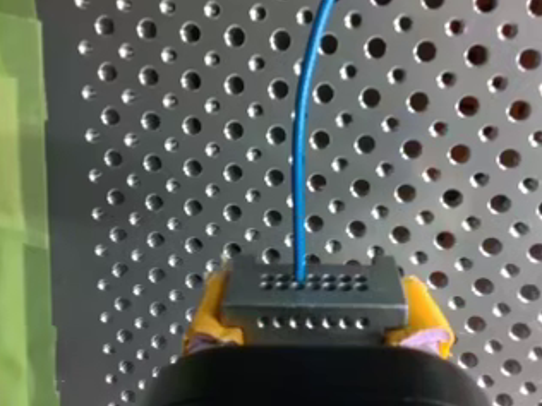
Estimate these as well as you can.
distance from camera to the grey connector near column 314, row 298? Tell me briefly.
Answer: About 4.4in.
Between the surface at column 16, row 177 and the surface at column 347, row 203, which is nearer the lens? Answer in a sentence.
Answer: The surface at column 347, row 203 is in front.
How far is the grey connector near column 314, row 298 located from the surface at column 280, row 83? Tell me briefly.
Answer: 5.5in or so.
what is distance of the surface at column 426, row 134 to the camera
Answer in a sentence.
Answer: The surface at column 426, row 134 sits about 8.5in away.
